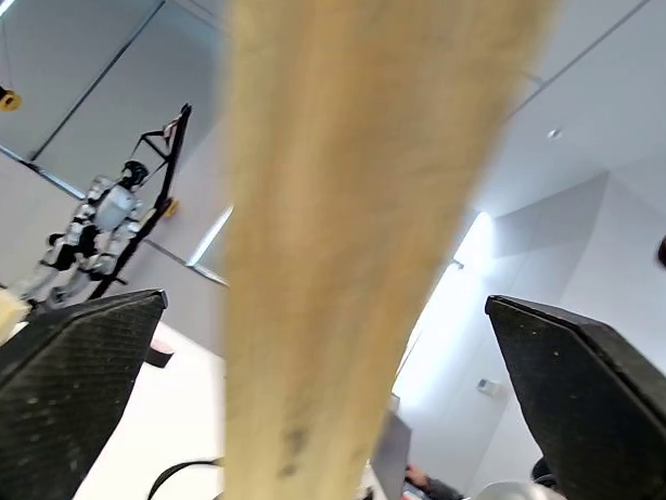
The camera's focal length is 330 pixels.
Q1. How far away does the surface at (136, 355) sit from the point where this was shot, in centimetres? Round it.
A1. 8 centimetres

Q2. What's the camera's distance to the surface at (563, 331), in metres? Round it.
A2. 0.07 metres

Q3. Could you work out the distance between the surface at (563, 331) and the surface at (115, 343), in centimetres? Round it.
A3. 10 centimetres

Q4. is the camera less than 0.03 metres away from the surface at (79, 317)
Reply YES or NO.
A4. NO

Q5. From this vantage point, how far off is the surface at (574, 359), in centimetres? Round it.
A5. 6 centimetres

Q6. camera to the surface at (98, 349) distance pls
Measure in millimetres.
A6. 66 millimetres

